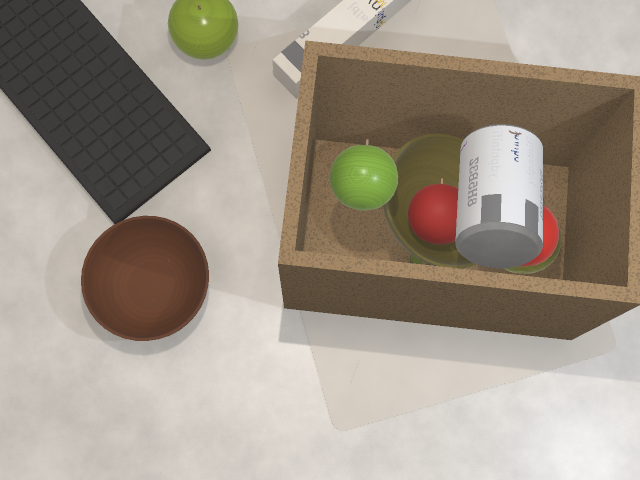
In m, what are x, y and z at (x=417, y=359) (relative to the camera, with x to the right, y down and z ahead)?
(0.101, 0.123, 0.998)

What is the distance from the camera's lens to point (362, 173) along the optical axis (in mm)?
862

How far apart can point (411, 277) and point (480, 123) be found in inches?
9.05

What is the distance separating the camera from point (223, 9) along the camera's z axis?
3.344 ft

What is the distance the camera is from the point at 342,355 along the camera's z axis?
998mm

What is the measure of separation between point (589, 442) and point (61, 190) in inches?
24.04

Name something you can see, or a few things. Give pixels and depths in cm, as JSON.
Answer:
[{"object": "can", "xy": [500, 197], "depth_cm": 81.5}, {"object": "keyboard", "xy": [93, 104], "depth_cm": 104.6}]

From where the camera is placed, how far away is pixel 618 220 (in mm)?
840

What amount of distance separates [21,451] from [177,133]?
1.194ft

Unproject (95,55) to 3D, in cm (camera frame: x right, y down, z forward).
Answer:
(-24.5, -20.1, 105.6)

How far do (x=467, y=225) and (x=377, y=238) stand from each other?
216 millimetres

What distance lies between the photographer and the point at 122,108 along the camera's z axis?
1.042m

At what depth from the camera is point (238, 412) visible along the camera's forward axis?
98.5 cm

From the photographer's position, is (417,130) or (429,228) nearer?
(429,228)

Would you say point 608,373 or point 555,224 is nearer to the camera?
point 555,224

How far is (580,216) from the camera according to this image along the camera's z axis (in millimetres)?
972

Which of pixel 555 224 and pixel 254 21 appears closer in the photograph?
pixel 555 224

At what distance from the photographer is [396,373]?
0.994 m
